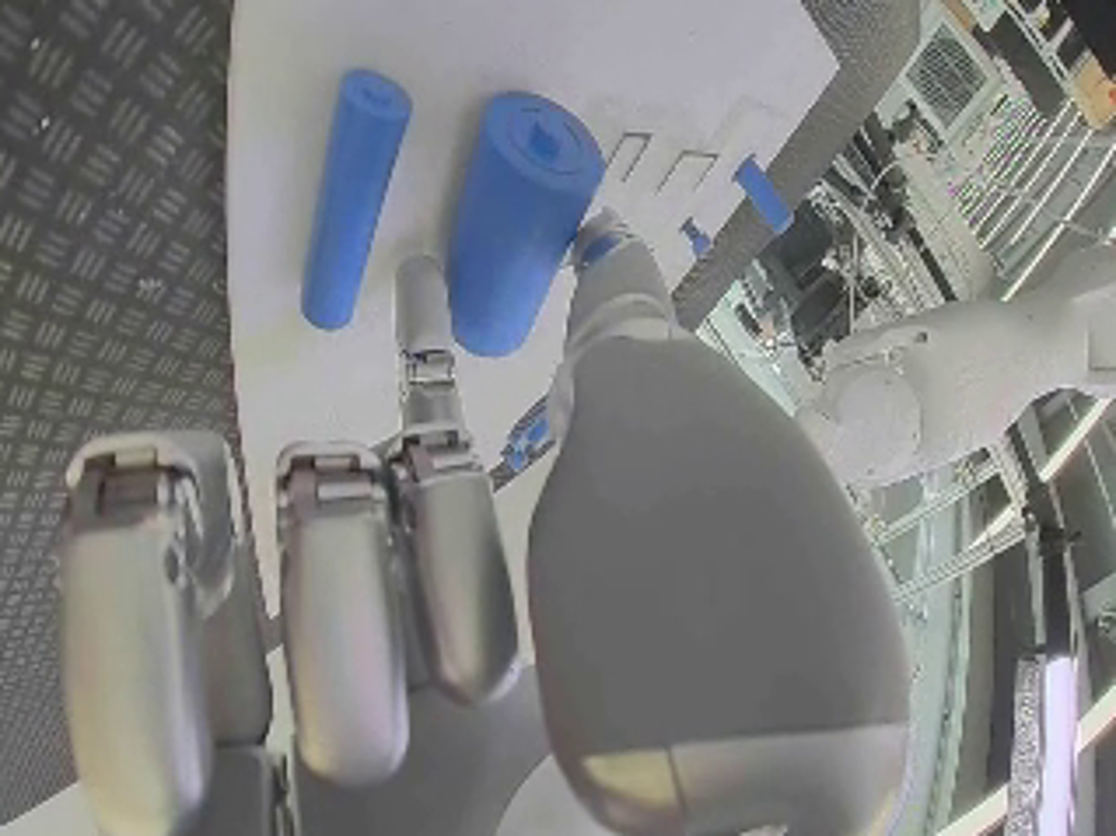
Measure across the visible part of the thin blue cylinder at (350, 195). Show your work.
Physical size: about 4.9 cm
Endpoints: (318, 327), (381, 76)
Size in pixels = sqrt((381 - 318)^2 + (327 - 76)^2) = 259 px
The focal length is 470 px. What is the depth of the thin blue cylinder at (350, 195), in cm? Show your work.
Distance from the camera = focal length * physical size / size in pixels = 470 * 4.9 / 259 = 8.9 cm
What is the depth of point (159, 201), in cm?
7.4
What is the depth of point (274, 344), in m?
0.125
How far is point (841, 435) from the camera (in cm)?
34.0
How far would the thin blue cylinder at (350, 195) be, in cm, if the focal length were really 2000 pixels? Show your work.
Distance from the camera = focal length * physical size / size in pixels = 2000 * 4.9 / 259 = 37.8 cm
